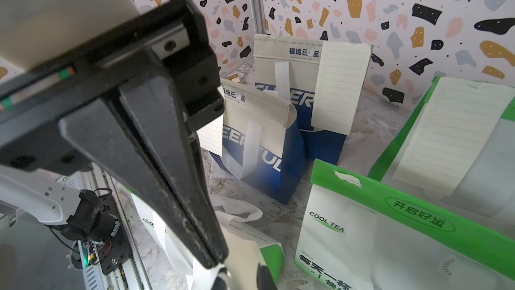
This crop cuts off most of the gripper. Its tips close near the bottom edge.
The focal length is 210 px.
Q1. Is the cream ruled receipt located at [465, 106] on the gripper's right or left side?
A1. right

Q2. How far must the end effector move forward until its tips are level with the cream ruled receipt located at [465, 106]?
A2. 18.9 cm

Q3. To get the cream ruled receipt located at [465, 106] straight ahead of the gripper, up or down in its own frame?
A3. up

